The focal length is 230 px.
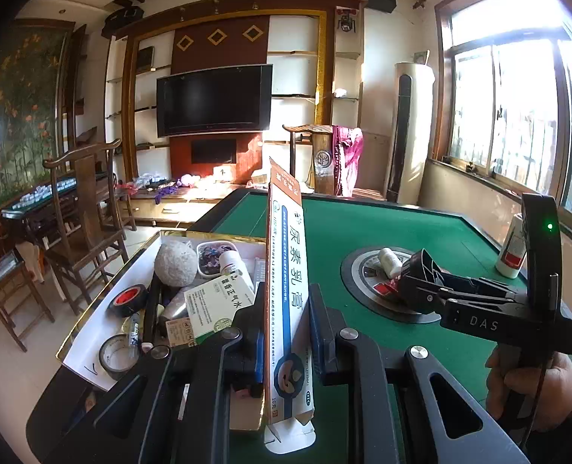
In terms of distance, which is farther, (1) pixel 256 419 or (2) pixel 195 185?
(2) pixel 195 185

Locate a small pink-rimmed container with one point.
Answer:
[213, 255]

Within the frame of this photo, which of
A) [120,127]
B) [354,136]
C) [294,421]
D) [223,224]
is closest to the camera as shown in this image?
[294,421]

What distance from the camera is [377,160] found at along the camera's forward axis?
2.08 m

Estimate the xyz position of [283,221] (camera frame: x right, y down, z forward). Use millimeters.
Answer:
(-1, -5, 112)

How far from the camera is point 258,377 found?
0.212 ft

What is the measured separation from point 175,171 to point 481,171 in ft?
9.70

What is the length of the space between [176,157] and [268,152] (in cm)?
103.7

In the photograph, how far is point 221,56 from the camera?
176.0 centimetres

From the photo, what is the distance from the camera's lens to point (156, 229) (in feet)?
6.92

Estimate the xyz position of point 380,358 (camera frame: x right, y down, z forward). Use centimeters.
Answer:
(3.0, 4.0, 6.2)

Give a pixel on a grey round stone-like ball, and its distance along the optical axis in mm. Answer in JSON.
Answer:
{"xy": [176, 263], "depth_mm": 265}

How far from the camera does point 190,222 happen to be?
212.6 cm

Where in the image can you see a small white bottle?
(234, 265)

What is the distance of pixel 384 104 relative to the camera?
5.976 ft

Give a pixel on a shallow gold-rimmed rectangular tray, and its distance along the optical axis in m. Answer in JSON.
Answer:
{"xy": [105, 293], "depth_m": 0.229}

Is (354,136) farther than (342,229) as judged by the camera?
Yes

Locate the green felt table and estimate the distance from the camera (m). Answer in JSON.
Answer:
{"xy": [384, 227], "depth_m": 0.578}

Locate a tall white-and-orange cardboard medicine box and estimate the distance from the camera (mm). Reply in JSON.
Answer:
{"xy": [286, 291], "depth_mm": 97}

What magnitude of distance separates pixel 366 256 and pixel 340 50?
218.0 centimetres

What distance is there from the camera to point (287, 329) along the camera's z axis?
0.288 ft

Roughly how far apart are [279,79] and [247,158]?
890 millimetres

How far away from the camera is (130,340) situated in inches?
7.35
